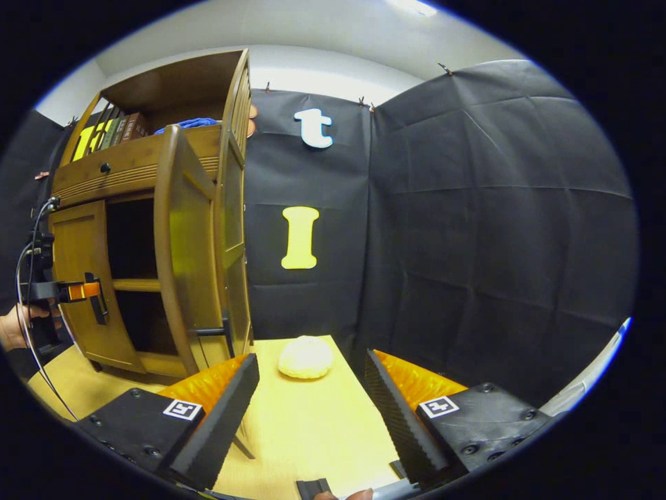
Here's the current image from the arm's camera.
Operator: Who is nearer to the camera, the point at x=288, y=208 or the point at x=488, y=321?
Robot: point at x=488, y=321
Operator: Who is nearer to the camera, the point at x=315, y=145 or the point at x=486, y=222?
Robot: point at x=486, y=222
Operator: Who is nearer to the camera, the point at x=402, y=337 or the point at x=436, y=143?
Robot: point at x=436, y=143
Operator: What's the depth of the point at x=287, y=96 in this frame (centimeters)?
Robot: 98
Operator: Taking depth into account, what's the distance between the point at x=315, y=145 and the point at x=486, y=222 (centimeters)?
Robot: 91
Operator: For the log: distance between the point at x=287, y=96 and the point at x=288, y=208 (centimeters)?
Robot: 78
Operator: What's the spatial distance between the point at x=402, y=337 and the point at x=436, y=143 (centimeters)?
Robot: 100
